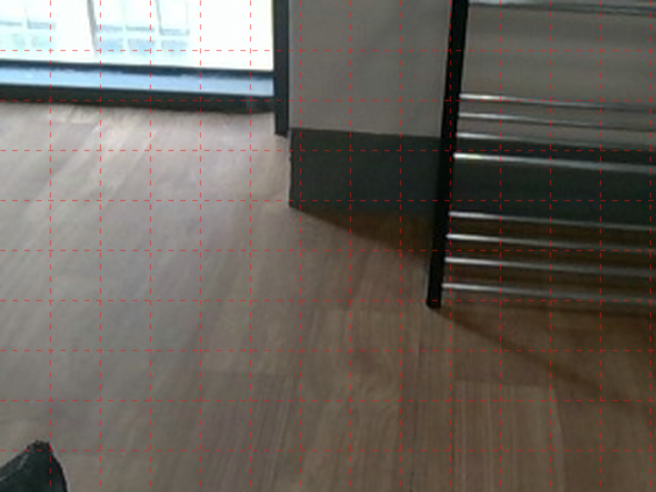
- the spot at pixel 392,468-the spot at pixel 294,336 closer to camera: The spot at pixel 392,468
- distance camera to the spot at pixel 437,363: 927 mm
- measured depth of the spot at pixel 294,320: 1006 mm
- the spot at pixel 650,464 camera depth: 789 mm
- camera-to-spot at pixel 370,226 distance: 1217 mm
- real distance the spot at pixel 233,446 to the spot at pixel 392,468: 149 mm
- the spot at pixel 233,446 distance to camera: 822 mm
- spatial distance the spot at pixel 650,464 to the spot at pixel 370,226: 534 mm
